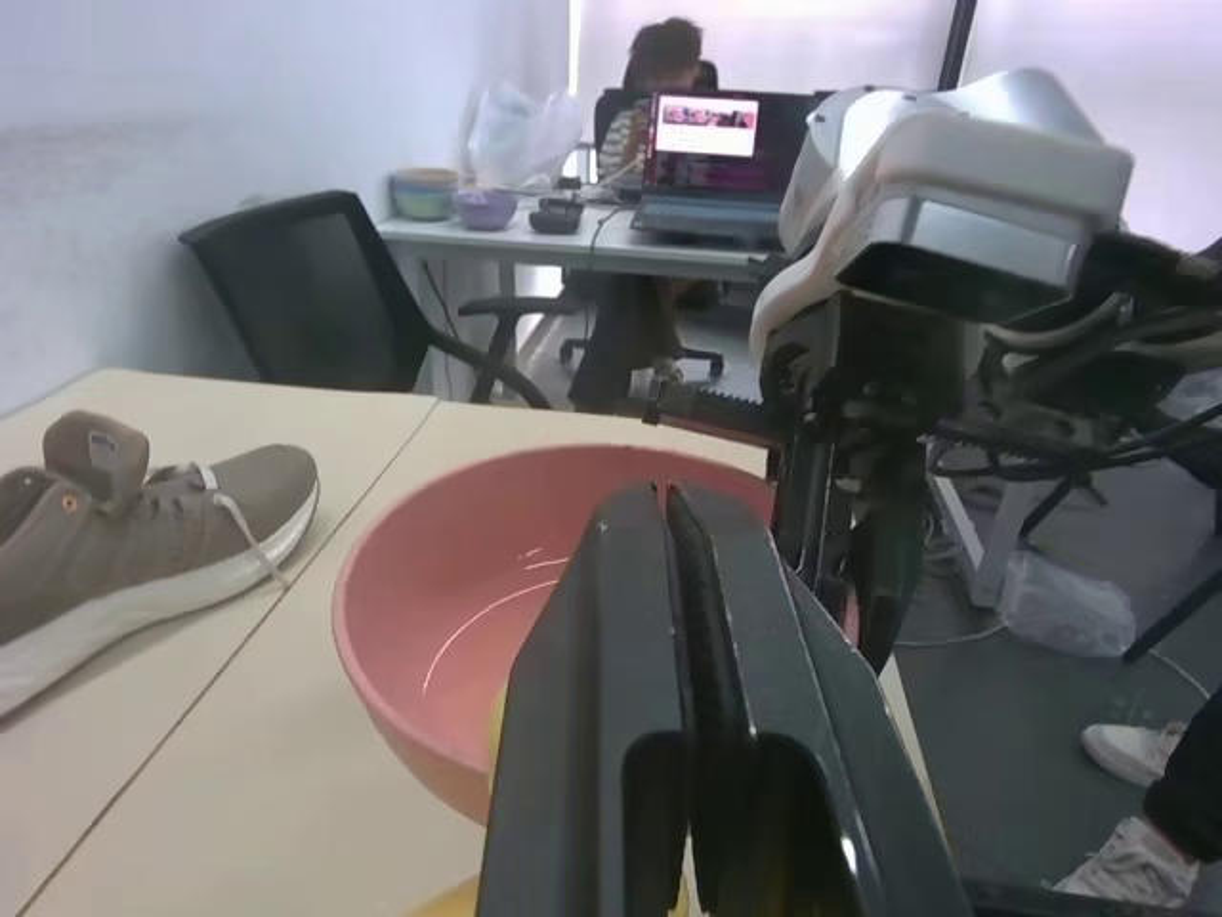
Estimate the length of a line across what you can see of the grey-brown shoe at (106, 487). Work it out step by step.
Actual size: about 12.9 cm
Edges: (69, 412), (171, 617)
Size in pixels = sqrt((171 - 69)^2 + (617 - 412)^2) = 229 px
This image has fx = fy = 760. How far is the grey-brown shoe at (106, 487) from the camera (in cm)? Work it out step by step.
Distance = focal length * actual size / size in pixels = 760 * 12.9 / 229 = 42.8 cm
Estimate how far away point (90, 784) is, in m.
0.346
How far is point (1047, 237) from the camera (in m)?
0.134
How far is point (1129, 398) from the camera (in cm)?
25.1
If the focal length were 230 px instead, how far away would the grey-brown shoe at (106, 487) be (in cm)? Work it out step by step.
Distance = focal length * actual size / size in pixels = 230 * 12.9 / 229 = 13.0 cm
